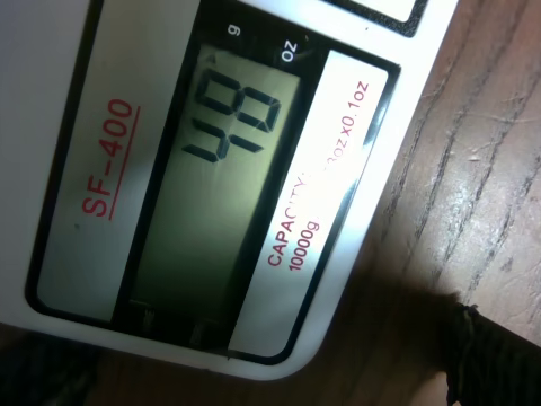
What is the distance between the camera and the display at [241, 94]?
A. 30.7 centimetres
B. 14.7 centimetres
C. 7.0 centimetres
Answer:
C
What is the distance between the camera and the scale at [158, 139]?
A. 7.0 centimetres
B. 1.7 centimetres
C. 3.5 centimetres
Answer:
A
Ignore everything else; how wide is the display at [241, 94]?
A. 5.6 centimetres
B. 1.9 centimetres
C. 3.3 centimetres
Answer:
B
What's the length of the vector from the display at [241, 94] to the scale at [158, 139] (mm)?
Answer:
18 millimetres.
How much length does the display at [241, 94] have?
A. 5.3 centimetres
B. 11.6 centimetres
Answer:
A
